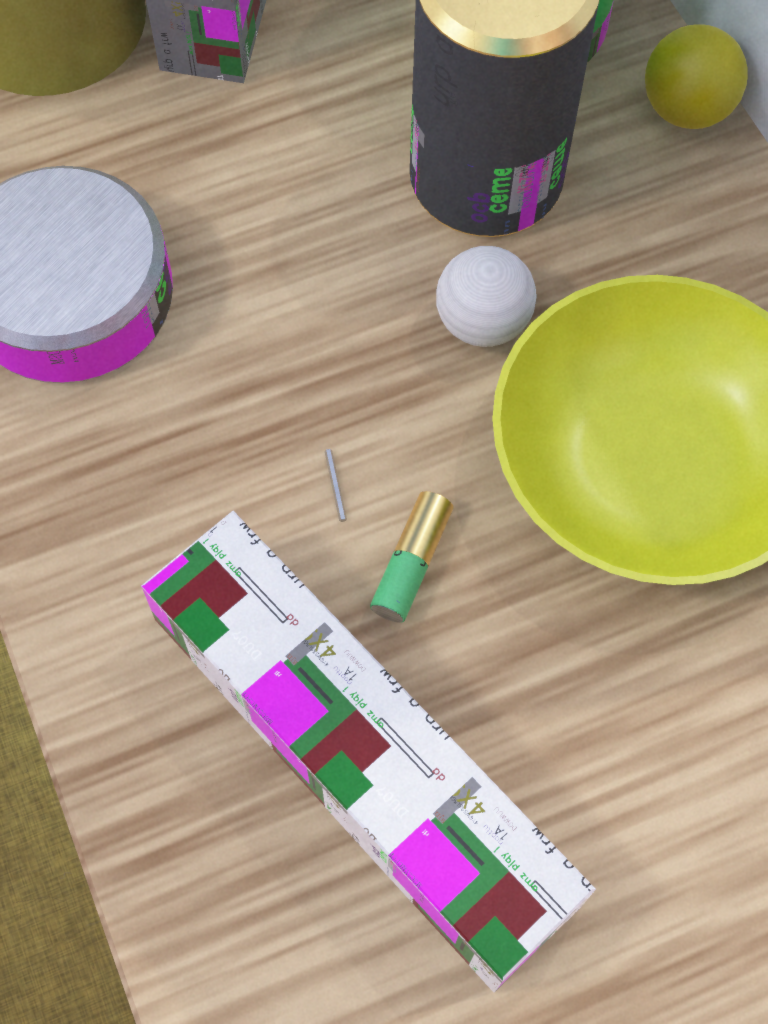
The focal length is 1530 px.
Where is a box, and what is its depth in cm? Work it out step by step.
Location: (367, 750)
Endpoints: (177, 556), (545, 941)
Size in the image = √((545 − 177)² + (941 − 556)²) = 533 px
Real size ≈ 18.3 cm
Depth = focal length × real size ÷ size in the image = 1530 × 18.3 ÷ 533 = 52.5 cm
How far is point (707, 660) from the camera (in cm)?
57.2
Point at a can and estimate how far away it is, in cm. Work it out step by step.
Location: (78, 274)
Endpoints: (86, 168), (86, 379)
Size in the image = 379 − 168 = 211 px
Real size ≈ 8.5 cm
Depth = focal length × real size ÷ size in the image = 1530 × 8.5 ÷ 211 = 61.6 cm
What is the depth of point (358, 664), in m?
0.53
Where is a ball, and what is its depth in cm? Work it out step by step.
Location: (696, 76)
Endpoints: (696, 25), (696, 128)
Size in the image = 128 − 25 = 103 px
Real size ≈ 4.2 cm
Depth = focal length × real size ÷ size in the image = 1530 × 4.2 ÷ 103 = 62.4 cm
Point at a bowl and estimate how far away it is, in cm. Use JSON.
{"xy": [643, 428], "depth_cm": 60.5}
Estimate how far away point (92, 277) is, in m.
0.59
